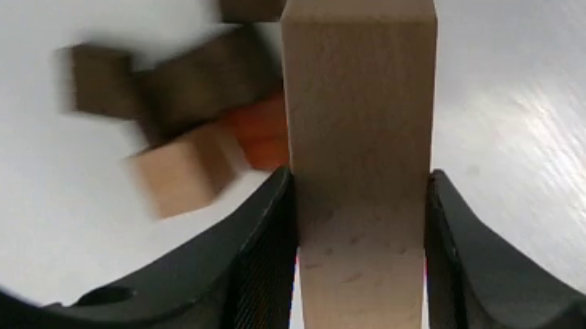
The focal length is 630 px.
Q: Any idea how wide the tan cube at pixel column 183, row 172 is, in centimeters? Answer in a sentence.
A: A gripper closing on the tan cube at pixel column 183, row 172 needs an opening of about 3 cm.
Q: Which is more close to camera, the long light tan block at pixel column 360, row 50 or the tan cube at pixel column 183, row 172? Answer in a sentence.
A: In the depth comparison of the long light tan block at pixel column 360, row 50 and the tan cube at pixel column 183, row 172, the closer one is the long light tan block.
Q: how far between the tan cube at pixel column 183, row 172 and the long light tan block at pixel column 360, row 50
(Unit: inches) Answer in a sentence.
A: As the crow flies, the tan cube at pixel column 183, row 172 to the long light tan block at pixel column 360, row 50 is 6 in.
